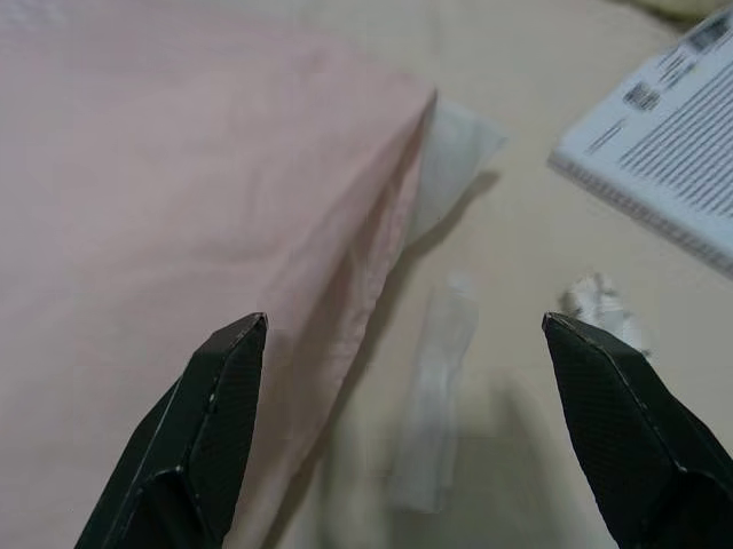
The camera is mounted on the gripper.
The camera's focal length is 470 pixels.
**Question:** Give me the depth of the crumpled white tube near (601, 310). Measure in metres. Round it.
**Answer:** 0.20m.

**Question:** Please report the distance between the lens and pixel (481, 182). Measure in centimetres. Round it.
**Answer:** 26cm.

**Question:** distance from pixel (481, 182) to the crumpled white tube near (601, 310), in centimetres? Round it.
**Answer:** 10cm.

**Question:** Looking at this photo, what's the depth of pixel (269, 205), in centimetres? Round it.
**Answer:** 16cm.

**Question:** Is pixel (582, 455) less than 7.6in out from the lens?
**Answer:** Yes.

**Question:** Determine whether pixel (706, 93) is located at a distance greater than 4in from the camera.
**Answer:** Yes.

